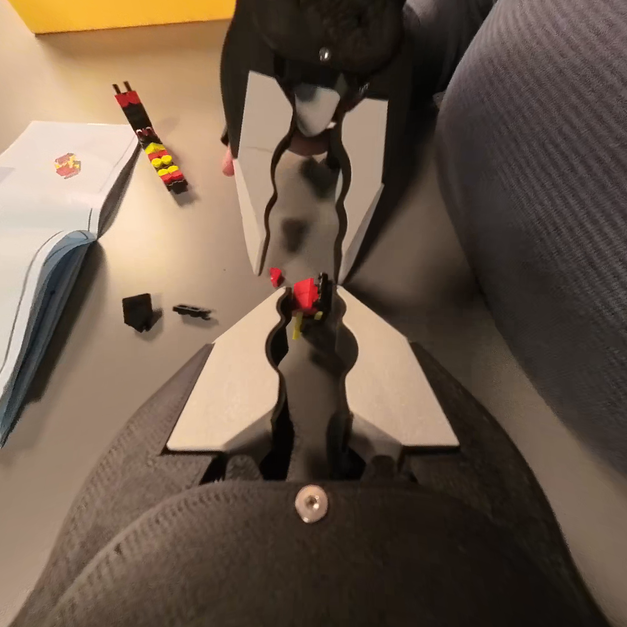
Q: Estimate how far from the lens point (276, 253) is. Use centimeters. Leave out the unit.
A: 19.7
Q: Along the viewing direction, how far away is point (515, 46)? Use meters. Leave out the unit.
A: 0.141
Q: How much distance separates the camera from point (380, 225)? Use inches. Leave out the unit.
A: 8.4
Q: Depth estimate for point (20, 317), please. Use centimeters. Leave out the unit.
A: 14.7
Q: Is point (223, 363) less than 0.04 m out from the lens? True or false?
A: False.
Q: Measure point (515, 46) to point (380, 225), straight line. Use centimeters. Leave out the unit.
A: 11.1
